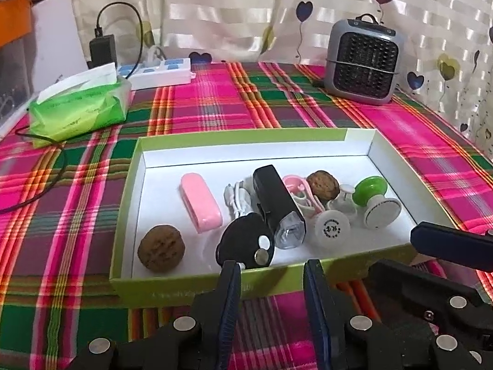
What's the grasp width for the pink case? I'd put it at 2.3 centimetres.
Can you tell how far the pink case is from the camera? The pink case sits about 20.2 centimetres away.
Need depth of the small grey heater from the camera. Roughly 39.3 centimetres.
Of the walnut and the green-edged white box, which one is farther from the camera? The farther one is the green-edged white box.
